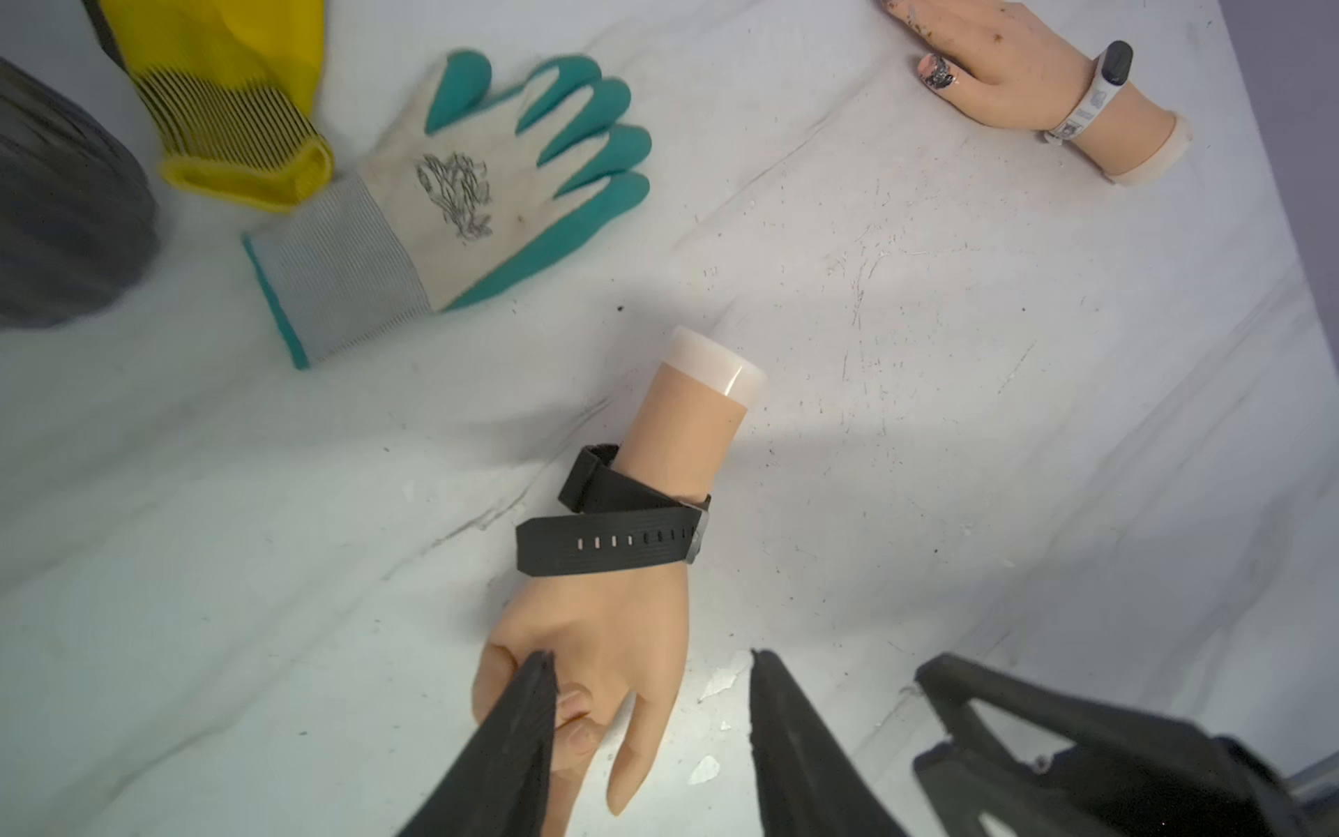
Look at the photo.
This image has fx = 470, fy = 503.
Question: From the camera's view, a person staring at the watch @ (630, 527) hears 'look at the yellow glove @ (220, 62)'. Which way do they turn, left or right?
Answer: Left.

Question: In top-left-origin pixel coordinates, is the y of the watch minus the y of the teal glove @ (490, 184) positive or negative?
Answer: Positive.

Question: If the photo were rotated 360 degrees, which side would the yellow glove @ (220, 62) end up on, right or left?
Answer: Left.

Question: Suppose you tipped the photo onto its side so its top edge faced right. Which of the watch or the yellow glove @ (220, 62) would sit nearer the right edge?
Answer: The yellow glove.

